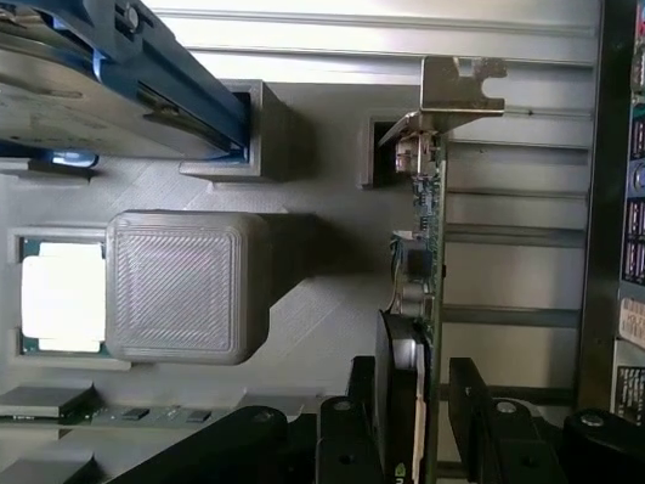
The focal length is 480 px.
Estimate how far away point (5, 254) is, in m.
0.228
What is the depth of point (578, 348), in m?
0.220
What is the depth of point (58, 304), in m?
0.215
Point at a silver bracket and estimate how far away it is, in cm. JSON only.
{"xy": [458, 85], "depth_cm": 10.3}
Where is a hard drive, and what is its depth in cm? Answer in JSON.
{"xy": [71, 73], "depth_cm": 9.8}
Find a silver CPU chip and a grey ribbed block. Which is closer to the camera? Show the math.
Silver CPU chip: at (61, 293), depth ≈ 21.5 cm
Grey ribbed block: at (186, 286), depth ≈ 8.6 cm
Compare the depths: 8.6 < 21.5
Answer: grey ribbed block
